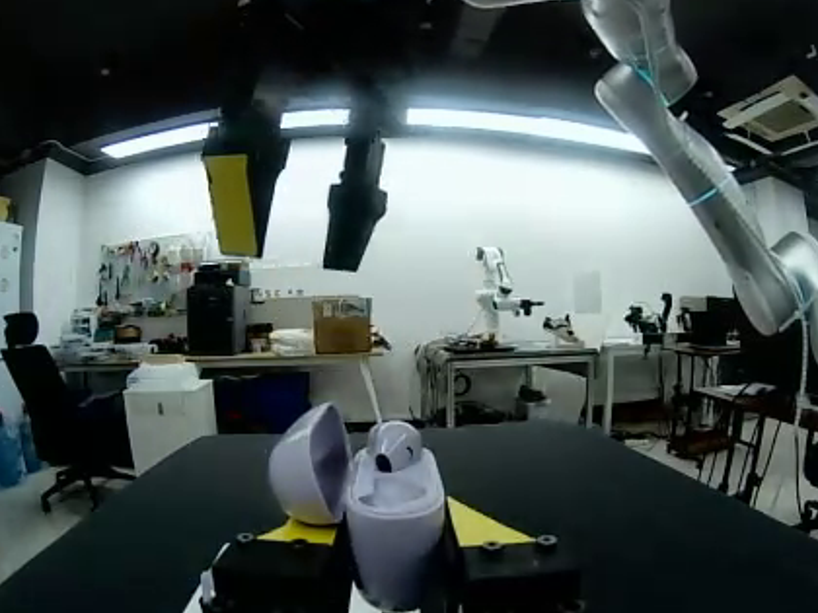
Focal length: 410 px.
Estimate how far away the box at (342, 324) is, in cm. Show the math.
Real size ≈ 34.5 cm
Edge pixels: (342, 296), (342, 353)
Size in pixels = 353 − 296 = 57 px
Distance = focal length × real size ÷ size in pixels = 410 × 34.5 ÷ 57 = 248.2 cm
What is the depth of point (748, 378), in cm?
85.0
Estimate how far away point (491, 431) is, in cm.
69.2
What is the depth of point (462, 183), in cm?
312.0
